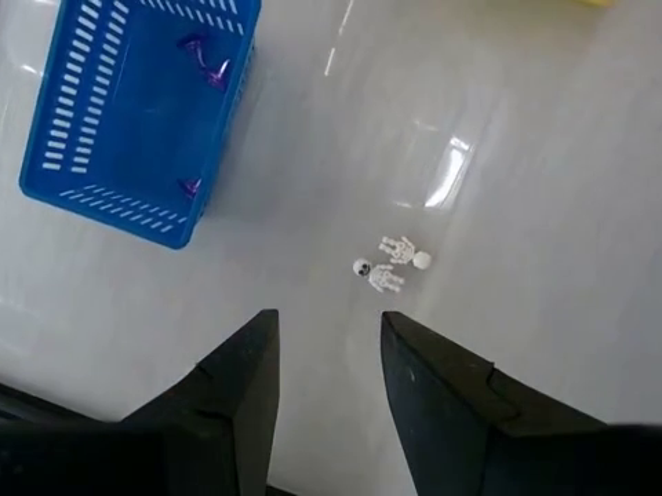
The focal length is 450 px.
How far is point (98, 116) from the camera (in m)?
0.31
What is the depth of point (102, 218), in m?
0.27
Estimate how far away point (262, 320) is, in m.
0.10
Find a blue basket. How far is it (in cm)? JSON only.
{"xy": [131, 121], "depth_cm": 31.3}
